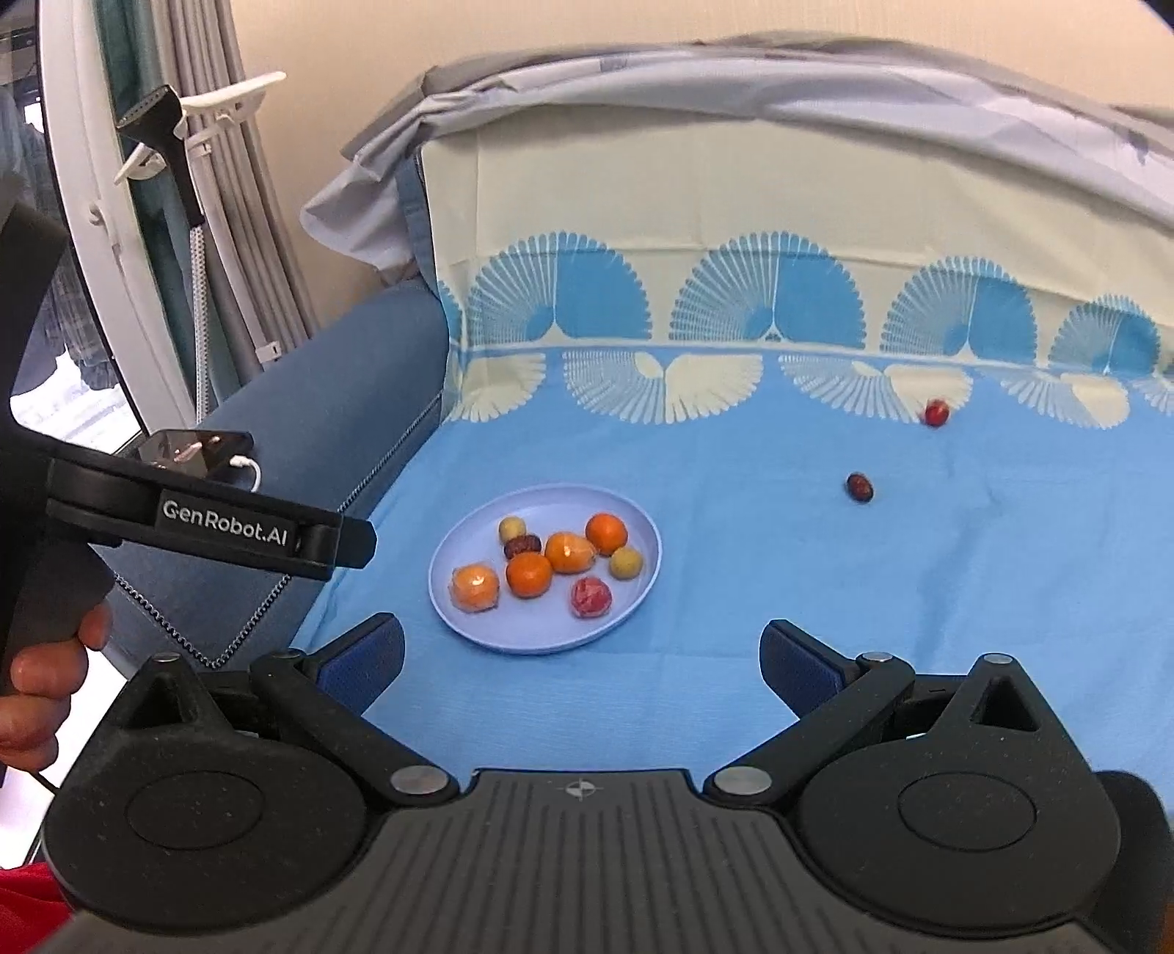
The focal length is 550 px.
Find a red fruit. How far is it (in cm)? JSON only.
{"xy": [588, 594], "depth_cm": 41.0}
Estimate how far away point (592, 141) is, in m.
0.638
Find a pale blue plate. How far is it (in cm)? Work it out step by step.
Position in the image: (544, 624)
Edge pixels: (430, 594), (660, 543)
Apparent size = sqrt((660 - 430)^2 + (594 - 543)^2) = 236 px
True size ≈ 19.8 cm
Distance from the camera = focal length * true size / apparent size = 550 * 19.8 / 236 = 46.1 cm
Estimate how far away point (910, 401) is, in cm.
58.7
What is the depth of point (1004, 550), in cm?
38.1
